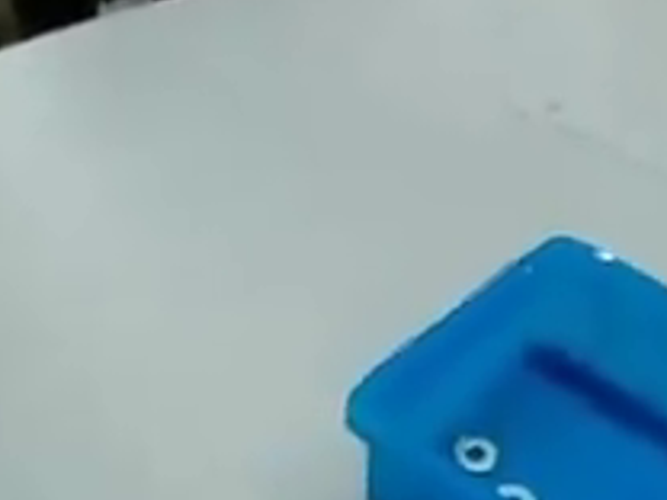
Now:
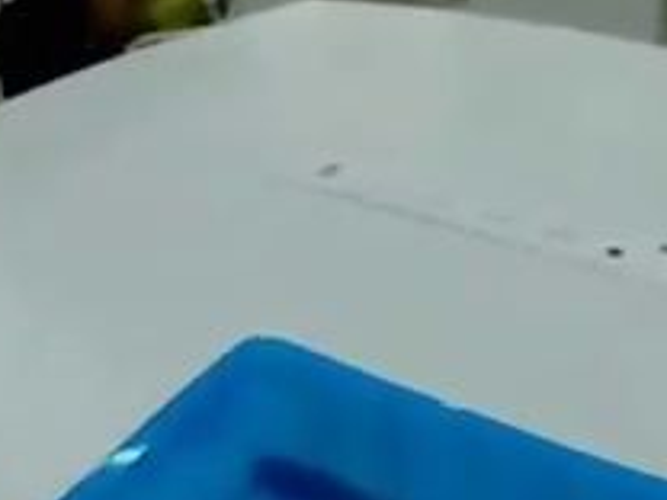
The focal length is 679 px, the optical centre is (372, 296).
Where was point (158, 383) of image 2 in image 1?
[419, 269]
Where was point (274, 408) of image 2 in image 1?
[569, 302]
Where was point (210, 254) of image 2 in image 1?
[451, 163]
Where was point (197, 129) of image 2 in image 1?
[414, 47]
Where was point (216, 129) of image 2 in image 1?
[433, 50]
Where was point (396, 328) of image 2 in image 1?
[630, 259]
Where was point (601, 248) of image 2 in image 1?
out of view
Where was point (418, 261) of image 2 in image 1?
[642, 205]
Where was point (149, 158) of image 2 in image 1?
[371, 66]
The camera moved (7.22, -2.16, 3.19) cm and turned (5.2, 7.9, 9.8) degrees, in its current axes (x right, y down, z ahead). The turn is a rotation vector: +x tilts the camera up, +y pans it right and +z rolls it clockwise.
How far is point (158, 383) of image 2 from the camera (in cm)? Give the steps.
Same point in image 1: (419, 269)
Lens distortion: too large to triangulate
Depth ≈ 28.7 cm
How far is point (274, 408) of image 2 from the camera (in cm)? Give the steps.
Same point in image 1: (569, 302)
Lens distortion: small
With the camera's turn undone = (569, 302) rotated by (-5.2, -7.9, -9.8) degrees = (475, 338)
Shift in x = 475 − 274 = 201 px
Pixels from centre = 475 − 372 = 103 px
Depth = (focal length × move right − pixels from centre × move ahead) ÷ shift = (679 × 7.22 − 103 × 3.19) ÷ 201 = (4902.38 − 328.57) ÷ 201 = 4573.81 ÷ 201 = 22.8 cm
